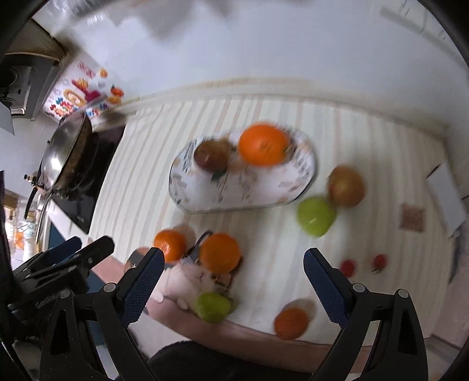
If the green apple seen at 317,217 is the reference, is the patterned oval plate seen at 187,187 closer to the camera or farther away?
Farther.
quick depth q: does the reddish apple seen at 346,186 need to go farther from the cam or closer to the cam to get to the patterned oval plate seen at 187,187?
Farther.
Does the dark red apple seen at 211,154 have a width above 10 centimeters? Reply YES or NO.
NO.
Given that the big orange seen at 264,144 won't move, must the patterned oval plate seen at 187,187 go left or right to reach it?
Right.
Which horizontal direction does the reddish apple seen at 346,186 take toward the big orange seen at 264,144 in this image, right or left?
Left.
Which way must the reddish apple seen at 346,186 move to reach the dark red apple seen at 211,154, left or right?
Left.
